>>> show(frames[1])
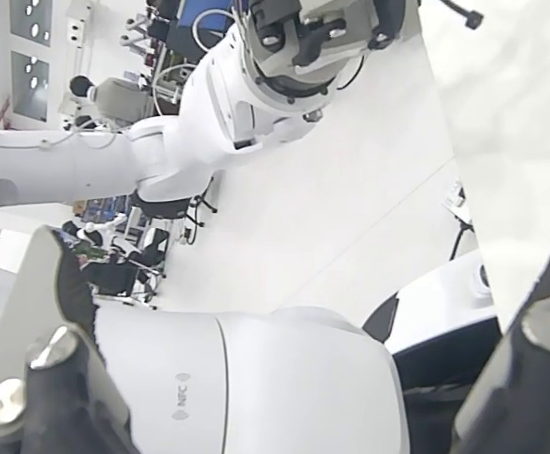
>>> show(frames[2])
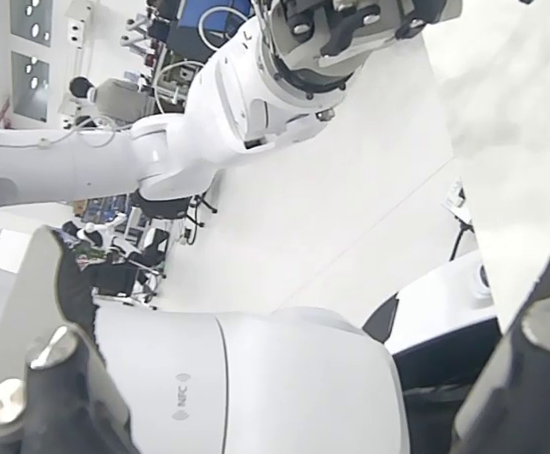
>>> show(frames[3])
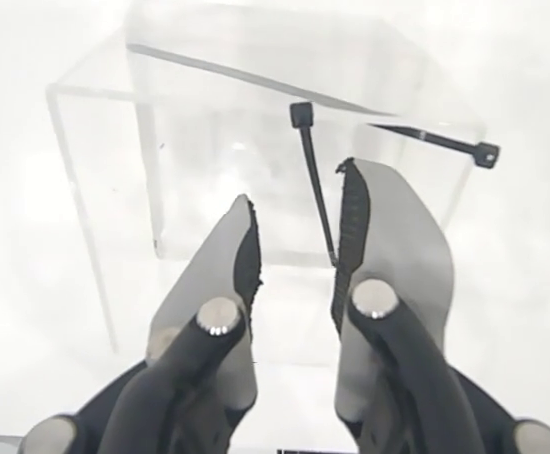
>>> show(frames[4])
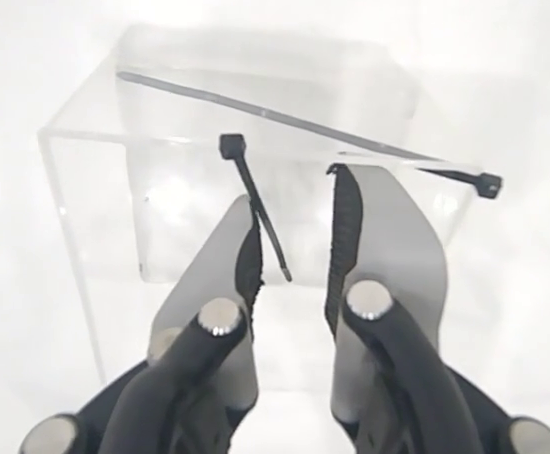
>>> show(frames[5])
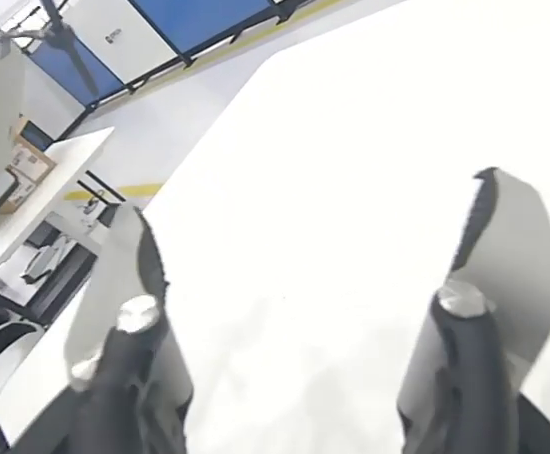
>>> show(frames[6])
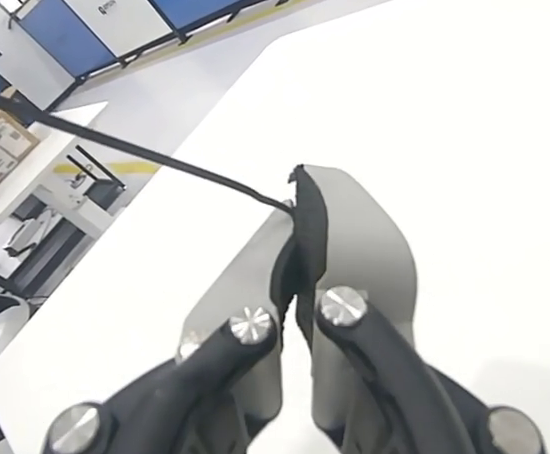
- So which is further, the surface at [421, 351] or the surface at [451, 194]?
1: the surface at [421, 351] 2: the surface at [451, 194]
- 2
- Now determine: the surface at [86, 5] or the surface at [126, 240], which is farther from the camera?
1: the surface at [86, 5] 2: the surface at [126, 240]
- 1
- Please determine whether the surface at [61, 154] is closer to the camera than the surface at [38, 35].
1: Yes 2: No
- 1
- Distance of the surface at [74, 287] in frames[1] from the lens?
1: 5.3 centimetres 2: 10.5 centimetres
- 2
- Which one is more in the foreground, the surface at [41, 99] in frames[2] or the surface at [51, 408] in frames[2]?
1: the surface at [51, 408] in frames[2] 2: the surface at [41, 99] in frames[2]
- 1
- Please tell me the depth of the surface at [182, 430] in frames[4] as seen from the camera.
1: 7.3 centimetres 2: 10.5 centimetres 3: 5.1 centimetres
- 1
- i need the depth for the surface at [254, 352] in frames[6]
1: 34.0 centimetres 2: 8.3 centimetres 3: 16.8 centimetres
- 2
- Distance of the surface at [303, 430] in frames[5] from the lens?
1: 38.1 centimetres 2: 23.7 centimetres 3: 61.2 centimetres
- 2
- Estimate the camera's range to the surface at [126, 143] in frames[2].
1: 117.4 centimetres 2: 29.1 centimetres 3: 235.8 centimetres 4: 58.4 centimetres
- 4
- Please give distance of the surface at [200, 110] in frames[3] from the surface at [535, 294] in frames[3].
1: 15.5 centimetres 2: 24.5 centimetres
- 1
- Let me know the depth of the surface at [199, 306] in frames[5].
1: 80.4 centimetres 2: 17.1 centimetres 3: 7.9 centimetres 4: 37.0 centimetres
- 4
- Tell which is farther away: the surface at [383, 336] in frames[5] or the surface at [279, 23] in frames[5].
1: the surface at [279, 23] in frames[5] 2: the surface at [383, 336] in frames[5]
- 1
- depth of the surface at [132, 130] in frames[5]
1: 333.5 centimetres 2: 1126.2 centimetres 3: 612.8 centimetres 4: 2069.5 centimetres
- 1
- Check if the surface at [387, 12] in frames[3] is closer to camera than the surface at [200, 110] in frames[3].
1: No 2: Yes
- 2
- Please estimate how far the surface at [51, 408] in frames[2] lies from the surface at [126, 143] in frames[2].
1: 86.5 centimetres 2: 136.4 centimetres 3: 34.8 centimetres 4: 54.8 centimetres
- 4
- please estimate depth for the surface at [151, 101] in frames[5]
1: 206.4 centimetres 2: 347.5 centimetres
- 2
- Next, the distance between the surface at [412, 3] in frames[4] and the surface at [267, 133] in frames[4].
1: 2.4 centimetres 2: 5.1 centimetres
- 2
